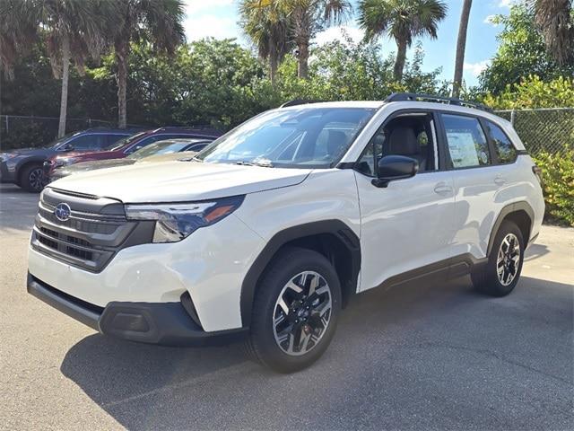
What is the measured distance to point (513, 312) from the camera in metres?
4.86

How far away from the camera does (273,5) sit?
60.3 ft

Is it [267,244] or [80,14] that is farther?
[80,14]

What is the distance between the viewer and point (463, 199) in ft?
14.8

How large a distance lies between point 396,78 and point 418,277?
12.9m

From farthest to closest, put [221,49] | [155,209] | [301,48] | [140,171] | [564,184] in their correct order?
[221,49] → [301,48] → [564,184] → [140,171] → [155,209]

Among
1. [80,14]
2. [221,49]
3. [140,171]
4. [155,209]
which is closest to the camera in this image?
[155,209]

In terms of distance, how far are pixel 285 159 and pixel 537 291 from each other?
135 inches

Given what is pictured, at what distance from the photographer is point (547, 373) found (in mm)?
3580

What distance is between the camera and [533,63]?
17.6 m

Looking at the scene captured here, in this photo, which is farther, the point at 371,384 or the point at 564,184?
the point at 564,184

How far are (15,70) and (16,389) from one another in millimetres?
20181

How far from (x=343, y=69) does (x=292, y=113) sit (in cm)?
1227

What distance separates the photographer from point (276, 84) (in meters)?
18.4

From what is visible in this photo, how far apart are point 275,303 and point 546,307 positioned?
3200 mm

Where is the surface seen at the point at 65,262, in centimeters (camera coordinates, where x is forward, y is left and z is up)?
(314, 134, -28)

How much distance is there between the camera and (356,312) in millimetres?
4656

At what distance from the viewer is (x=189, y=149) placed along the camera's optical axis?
10375 millimetres

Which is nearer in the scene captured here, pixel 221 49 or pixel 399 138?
pixel 399 138

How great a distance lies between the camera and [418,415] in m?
2.97

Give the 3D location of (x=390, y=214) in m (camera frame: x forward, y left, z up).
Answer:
(3.80, -0.75, 0.01)

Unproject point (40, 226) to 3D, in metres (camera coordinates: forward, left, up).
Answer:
(3.47, 1.64, -0.07)

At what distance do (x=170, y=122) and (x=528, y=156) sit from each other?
1699 centimetres
